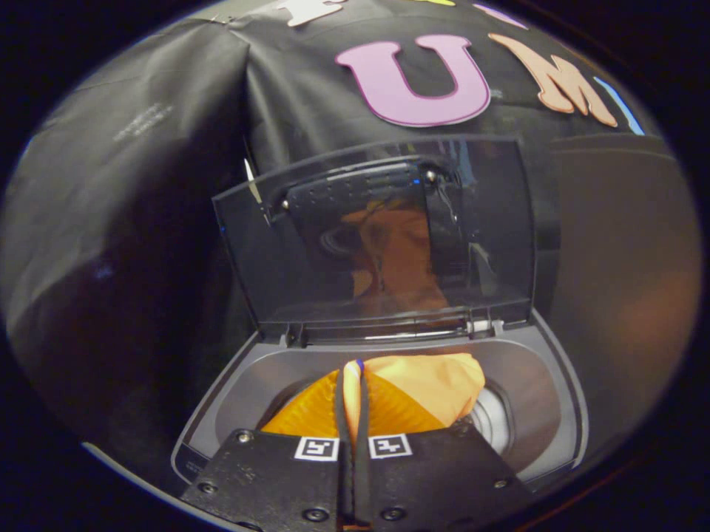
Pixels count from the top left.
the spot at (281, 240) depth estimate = 260mm
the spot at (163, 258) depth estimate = 268mm
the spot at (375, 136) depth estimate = 430mm
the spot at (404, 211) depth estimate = 221mm
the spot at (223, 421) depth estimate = 172mm
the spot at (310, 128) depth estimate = 446mm
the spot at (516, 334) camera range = 207mm
